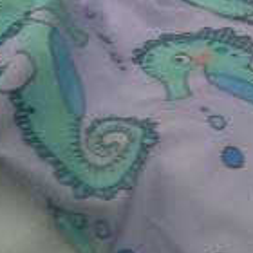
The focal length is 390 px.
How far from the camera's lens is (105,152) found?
0.14 metres

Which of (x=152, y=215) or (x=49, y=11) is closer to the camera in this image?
(x=152, y=215)

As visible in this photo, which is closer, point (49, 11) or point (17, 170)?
point (17, 170)

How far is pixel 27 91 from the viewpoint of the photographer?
0.14 metres

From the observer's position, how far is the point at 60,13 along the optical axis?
0.553ft

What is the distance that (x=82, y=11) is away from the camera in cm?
18.5

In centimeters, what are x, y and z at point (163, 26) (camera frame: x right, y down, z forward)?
(1.8, -5.1, 20.3)

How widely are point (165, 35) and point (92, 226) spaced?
0.11 meters

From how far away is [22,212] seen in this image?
0.455 ft

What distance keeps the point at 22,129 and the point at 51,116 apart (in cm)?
1.3

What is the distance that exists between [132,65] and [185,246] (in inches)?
3.39

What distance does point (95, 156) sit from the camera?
0.14 metres

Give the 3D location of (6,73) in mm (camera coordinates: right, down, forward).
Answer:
(-43, -19, 137)

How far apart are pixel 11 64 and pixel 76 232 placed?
0.06 m

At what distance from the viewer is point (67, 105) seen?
146 millimetres

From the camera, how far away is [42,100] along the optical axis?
0.459 ft

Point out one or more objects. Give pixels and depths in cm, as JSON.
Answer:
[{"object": "cloth", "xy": [147, 92], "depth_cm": 16.9}]
